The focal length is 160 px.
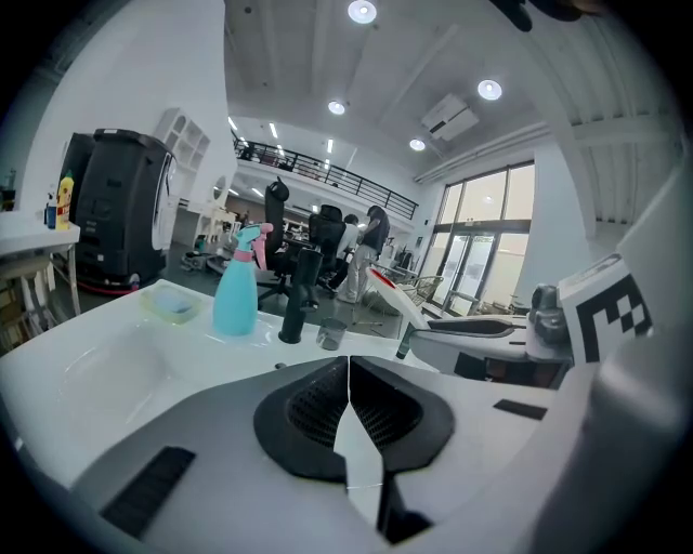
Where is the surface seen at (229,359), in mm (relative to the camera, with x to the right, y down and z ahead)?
(-187, 133, 209)

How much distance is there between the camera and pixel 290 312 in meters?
0.287

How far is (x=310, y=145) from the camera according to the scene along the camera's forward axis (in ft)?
17.417

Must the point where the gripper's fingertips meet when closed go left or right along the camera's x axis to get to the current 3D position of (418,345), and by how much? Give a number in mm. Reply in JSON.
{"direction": "right", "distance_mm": 58}

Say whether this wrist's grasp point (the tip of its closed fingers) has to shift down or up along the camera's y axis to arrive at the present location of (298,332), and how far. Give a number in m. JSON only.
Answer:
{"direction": "down", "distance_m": 0.056}

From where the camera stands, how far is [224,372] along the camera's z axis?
18.3cm

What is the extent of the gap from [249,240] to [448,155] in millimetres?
6950

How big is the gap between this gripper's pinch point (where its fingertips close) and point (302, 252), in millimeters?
209

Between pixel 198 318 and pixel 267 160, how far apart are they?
712.6 centimetres

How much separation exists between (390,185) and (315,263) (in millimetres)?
6956

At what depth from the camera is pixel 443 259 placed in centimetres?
477.2

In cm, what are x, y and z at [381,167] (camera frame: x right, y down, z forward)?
(136.2, -432.9, 570.9)

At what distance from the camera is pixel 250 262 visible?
0.255 meters

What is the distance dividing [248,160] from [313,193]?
285.4 cm

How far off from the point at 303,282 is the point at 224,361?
18.3 centimetres

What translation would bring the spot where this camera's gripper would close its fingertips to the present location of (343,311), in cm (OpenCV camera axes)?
(-4.9, 36.2, 180.1)

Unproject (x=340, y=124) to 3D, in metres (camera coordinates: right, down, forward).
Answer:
(-0.239, -5.408, 4.598)

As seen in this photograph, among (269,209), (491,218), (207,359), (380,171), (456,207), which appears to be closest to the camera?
(207,359)

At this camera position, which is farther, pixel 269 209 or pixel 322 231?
pixel 322 231

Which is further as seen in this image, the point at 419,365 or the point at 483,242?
the point at 483,242

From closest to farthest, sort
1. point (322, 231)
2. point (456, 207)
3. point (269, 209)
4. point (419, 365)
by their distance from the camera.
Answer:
point (419, 365), point (269, 209), point (322, 231), point (456, 207)

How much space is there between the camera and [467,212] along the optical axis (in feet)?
13.863

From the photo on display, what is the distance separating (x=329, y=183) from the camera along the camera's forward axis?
5.726 m

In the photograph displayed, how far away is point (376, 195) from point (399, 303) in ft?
21.999

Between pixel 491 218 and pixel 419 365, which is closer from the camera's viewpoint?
pixel 419 365

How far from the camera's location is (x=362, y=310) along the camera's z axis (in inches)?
86.20

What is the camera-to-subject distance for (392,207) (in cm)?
615.7
